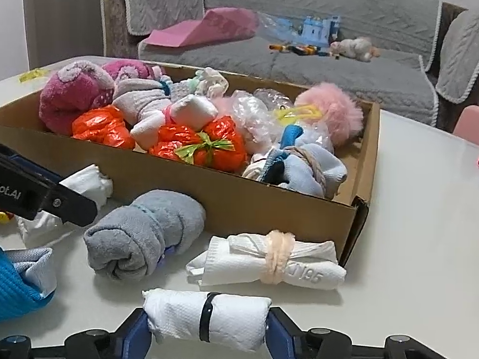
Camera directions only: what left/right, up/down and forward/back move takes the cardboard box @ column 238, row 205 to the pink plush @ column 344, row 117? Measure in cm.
right by 10.4 / up by 8.8 / forward by 9.2

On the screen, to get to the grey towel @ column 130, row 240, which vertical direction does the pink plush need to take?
down

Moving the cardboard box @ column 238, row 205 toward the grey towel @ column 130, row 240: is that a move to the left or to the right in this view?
left

